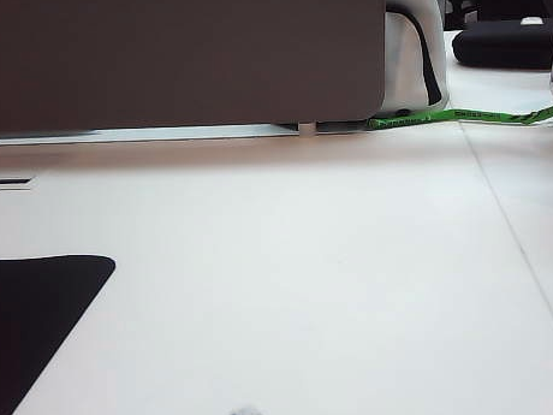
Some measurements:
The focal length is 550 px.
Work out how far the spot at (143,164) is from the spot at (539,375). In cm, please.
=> 50.7 cm
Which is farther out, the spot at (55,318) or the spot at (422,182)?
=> The spot at (422,182)
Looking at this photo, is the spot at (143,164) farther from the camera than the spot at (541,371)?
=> Yes
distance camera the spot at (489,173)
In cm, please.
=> 56.5 cm
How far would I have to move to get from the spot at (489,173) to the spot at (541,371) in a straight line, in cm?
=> 28.8 cm
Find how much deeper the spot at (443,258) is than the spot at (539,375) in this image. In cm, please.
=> 11.9 cm
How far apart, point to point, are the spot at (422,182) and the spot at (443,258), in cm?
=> 14.5 cm
